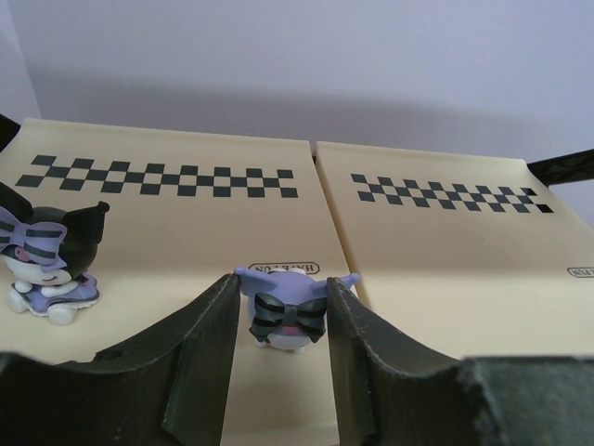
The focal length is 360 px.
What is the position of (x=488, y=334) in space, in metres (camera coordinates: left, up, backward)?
(-0.104, -0.060, -0.201)

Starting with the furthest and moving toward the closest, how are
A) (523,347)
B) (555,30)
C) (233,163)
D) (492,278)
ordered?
1. (555,30)
2. (233,163)
3. (492,278)
4. (523,347)

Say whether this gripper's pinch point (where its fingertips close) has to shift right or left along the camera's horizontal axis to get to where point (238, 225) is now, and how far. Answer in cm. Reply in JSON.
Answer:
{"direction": "left", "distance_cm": 3.4}

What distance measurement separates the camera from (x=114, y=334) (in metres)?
0.164

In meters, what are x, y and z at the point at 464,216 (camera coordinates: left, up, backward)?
(-0.131, 0.007, -0.291)

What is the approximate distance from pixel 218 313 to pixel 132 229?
138mm

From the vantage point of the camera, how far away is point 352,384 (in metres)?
0.085

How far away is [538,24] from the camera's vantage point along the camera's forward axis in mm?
411

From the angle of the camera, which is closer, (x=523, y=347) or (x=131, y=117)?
(x=523, y=347)

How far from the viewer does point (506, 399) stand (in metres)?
0.032

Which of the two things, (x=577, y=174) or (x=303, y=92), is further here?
(x=303, y=92)

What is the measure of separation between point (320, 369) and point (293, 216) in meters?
0.112

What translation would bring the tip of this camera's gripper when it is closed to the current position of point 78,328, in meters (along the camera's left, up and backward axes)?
(0.094, -0.022, -0.014)

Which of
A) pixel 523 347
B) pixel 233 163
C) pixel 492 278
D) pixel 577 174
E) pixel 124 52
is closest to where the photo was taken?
pixel 523 347

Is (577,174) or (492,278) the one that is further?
(577,174)

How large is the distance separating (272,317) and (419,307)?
104 mm

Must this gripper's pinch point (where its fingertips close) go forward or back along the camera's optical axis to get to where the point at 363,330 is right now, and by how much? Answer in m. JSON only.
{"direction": "back", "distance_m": 0.058}

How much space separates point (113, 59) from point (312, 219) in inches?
11.99

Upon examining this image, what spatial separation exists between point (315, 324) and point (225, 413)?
52mm

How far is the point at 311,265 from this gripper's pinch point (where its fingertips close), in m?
0.071

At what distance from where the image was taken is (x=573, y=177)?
331 mm

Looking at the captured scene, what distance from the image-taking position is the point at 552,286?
24.2 centimetres

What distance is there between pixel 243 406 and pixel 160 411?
9.6 cm

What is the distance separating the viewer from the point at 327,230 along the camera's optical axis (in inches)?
9.63

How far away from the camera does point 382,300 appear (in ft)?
0.675

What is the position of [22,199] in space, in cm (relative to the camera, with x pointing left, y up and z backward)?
(11.5, 1.1, -14.7)

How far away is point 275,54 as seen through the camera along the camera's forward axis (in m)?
0.403
